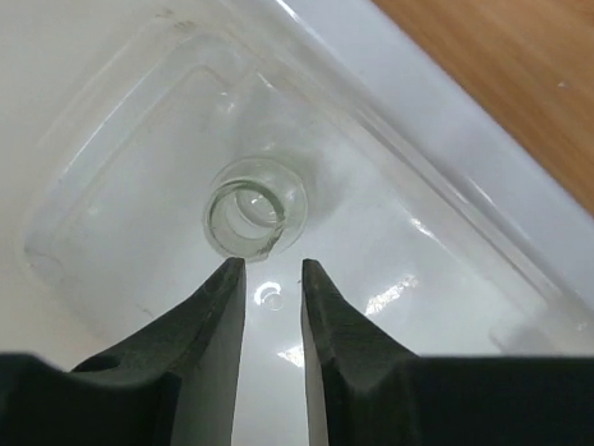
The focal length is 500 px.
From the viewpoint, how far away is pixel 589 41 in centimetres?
24.8

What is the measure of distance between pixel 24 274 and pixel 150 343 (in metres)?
0.254

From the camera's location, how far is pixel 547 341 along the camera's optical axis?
11.15 inches

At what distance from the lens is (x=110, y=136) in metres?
0.274

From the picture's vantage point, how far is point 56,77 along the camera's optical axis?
20.8 centimetres

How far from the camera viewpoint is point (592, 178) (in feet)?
0.861

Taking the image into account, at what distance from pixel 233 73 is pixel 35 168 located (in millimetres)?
124

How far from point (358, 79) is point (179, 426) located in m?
0.065

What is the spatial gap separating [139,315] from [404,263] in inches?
6.20

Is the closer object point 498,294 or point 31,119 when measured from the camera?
point 31,119

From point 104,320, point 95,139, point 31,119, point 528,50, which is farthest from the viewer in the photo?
point 104,320

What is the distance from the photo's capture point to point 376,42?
0.088 meters

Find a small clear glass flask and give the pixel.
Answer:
(256, 206)

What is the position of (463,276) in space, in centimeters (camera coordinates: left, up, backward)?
(-9.3, -3.0, -27.8)

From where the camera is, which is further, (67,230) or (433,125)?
(67,230)

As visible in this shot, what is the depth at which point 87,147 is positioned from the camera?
0.906 ft

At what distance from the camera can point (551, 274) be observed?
9.7 cm

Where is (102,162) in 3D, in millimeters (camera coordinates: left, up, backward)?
(109, 34, -278)
